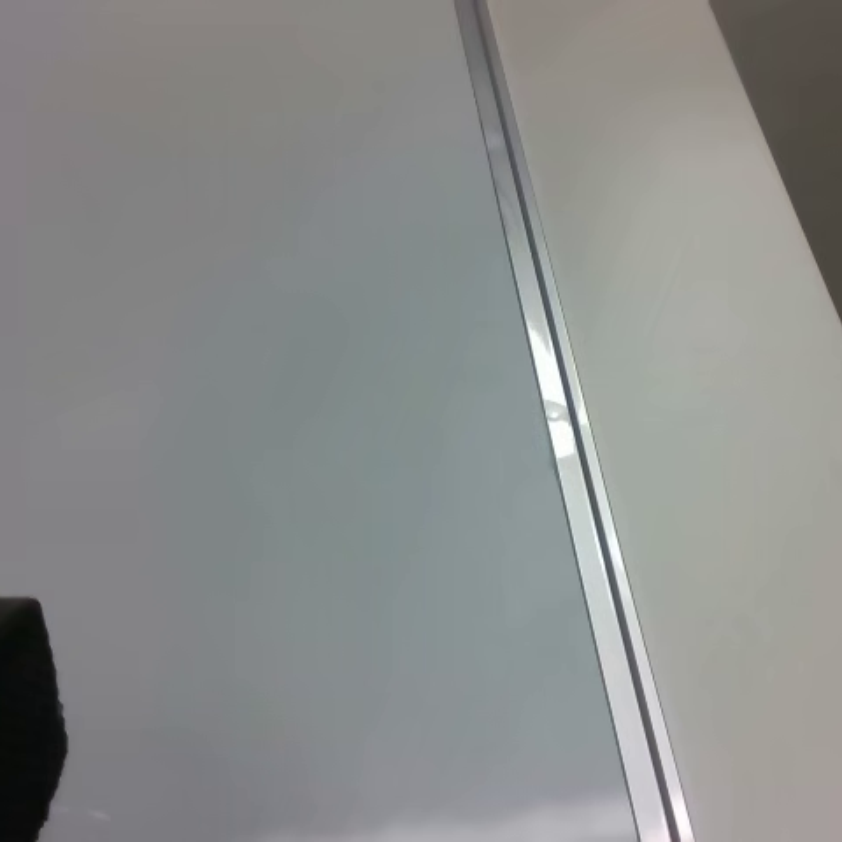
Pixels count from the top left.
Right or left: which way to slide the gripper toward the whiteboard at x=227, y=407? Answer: Left.
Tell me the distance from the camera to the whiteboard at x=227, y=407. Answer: ~44.0 cm.
